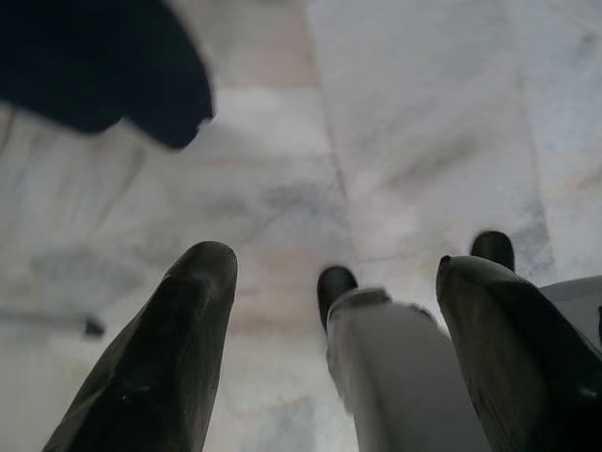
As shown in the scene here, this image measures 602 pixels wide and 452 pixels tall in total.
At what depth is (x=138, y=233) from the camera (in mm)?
689

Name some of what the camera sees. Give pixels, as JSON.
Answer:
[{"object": "navy shirt", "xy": [102, 67]}]

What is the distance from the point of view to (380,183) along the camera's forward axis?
0.667 metres

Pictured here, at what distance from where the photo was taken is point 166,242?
2.254 feet

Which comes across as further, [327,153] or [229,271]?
[327,153]

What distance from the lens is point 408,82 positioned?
26.02 inches

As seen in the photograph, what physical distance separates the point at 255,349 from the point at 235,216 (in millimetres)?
240

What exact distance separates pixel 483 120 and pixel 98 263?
2.404ft

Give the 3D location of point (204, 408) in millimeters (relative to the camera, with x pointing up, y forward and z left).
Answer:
(-36, 76, 20)

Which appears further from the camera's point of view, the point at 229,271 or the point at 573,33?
the point at 573,33

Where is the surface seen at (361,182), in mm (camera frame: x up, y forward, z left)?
(78, 668, -98)

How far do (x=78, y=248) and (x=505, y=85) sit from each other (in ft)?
2.671

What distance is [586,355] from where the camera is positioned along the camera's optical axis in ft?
0.198

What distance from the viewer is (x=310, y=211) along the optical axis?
67.3cm

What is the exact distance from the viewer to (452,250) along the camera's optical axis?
66.7 centimetres

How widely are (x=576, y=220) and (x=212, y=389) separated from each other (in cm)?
76.2

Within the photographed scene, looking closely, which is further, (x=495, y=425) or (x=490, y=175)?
(x=490, y=175)

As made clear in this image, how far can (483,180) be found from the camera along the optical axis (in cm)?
66.3
